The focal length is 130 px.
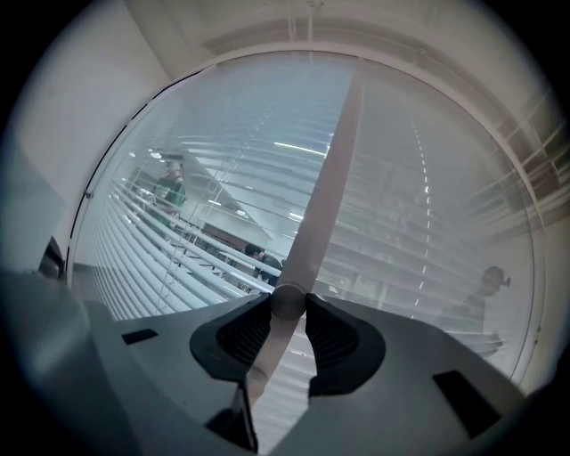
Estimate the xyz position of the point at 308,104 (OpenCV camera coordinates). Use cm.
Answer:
(4.6, -25.1, 21.8)

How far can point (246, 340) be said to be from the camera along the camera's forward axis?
73 mm

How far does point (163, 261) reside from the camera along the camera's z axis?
15.2cm

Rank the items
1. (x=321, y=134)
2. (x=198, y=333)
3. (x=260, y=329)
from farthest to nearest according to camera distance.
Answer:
1. (x=321, y=134)
2. (x=260, y=329)
3. (x=198, y=333)

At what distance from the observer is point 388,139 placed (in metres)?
0.173

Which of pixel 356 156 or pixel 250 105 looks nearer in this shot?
pixel 356 156

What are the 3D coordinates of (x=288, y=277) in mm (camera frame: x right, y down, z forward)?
(2, 45, 114)

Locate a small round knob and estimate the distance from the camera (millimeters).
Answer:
(287,303), 105 millimeters

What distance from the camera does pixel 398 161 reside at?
0.157 meters

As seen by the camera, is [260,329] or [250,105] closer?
[260,329]

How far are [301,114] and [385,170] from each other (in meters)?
0.181

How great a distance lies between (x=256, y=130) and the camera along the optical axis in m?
0.214

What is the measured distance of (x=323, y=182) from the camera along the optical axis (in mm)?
127

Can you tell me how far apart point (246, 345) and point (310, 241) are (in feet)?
0.316

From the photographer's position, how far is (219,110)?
253mm

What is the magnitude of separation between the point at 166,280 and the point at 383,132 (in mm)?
420

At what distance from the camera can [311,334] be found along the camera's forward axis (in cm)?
9.4

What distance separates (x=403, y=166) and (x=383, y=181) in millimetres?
54
